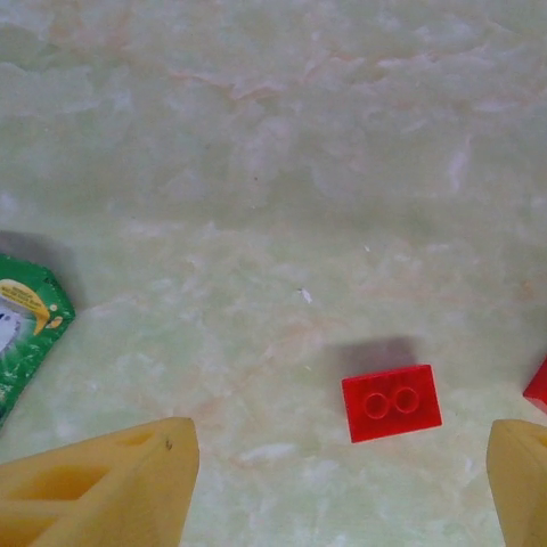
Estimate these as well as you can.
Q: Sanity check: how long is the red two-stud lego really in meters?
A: 0.048 m
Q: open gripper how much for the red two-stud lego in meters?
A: 0.032 m
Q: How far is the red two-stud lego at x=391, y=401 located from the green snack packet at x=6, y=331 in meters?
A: 0.199 m
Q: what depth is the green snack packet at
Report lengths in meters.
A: 0.224 m
